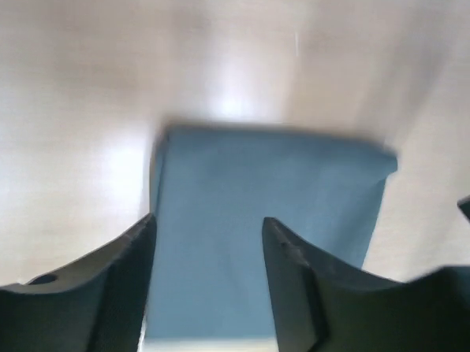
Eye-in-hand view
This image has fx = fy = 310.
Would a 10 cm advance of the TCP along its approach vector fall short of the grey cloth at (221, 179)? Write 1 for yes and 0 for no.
0
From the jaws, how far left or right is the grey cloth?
From here, 0.6 cm right.
